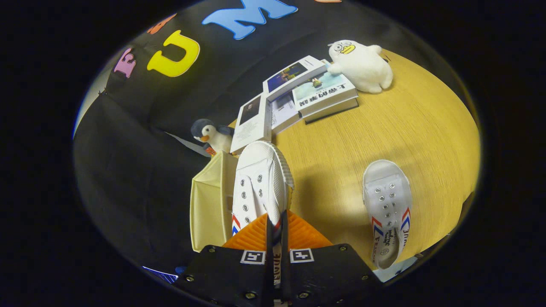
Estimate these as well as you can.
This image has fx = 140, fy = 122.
What's the distance from my viewpoint to pixel (x=301, y=57)? Roughly is fine.
Answer: About 51 cm
What's the distance from my viewpoint to pixel (x=235, y=77)? Roughly is fine.
Answer: About 61 cm
What's the distance from my viewpoint to pixel (x=195, y=129)? Roughly is fine.
Answer: About 47 cm
